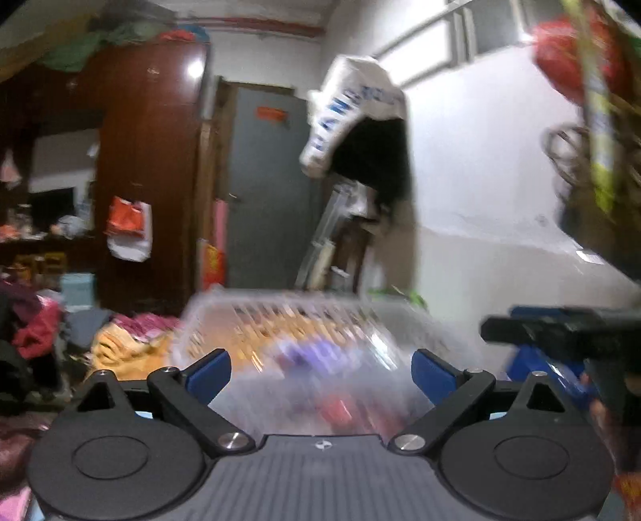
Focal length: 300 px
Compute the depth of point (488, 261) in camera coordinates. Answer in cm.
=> about 83.9 centimeters
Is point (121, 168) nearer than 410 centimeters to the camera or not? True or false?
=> true
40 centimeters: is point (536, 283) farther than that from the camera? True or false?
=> true
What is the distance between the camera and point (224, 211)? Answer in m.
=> about 2.385 meters
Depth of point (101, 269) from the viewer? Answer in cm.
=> about 184.6 centimeters
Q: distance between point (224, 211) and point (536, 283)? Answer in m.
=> about 2.306 meters
